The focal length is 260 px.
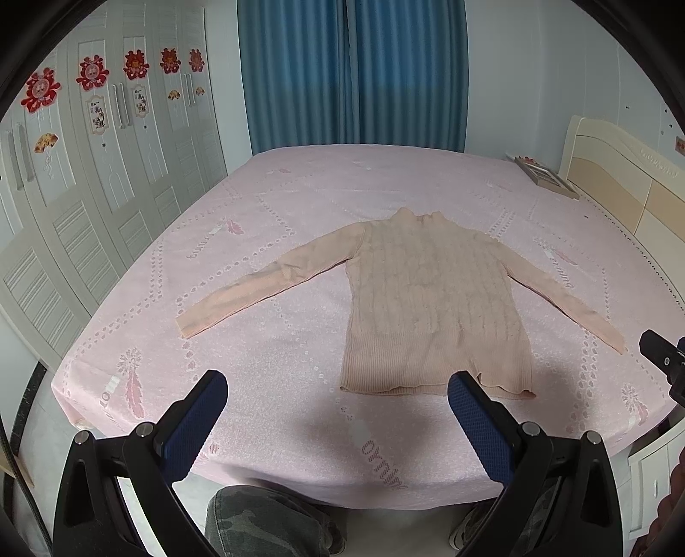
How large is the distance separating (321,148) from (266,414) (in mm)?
1566

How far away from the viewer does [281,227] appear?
0.71m

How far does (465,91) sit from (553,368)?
222.1 cm

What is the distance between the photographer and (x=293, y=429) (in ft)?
1.06

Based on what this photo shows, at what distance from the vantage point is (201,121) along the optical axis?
5.765ft

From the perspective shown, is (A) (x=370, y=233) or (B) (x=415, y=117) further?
(B) (x=415, y=117)

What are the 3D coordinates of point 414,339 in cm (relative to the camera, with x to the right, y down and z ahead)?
(11.6, 6.6, 40.7)

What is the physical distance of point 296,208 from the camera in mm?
796

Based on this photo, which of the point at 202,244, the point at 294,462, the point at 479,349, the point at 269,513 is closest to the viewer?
the point at 269,513

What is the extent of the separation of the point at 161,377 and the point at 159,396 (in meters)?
0.04

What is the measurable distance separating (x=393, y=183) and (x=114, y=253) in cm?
157.0

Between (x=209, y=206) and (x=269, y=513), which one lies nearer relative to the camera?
(x=269, y=513)

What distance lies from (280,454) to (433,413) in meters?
0.21

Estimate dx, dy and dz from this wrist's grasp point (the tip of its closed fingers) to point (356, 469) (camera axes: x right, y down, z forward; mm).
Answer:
(20, 179, 150)

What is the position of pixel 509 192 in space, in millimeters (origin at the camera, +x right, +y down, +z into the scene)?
(744, -462, 943)

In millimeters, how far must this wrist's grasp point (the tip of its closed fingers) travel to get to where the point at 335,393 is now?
252

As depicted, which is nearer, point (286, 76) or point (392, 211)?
point (392, 211)

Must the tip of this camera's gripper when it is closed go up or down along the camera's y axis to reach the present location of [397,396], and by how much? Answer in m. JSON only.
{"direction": "down", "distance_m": 0.104}

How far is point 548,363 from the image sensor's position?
35.0cm

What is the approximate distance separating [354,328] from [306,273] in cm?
17.9

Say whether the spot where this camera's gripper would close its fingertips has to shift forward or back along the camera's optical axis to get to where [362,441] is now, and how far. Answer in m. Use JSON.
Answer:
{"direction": "forward", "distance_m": 0.177}

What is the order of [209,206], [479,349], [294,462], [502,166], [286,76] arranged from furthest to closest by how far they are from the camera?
1. [286,76]
2. [502,166]
3. [209,206]
4. [479,349]
5. [294,462]

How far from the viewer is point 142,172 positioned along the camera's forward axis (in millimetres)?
1264

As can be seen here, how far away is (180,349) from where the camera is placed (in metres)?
0.43

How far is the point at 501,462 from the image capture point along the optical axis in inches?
2.41

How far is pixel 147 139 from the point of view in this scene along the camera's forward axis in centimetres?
122.8

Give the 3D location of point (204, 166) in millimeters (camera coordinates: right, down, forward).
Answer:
(-1217, -1164, 1956)
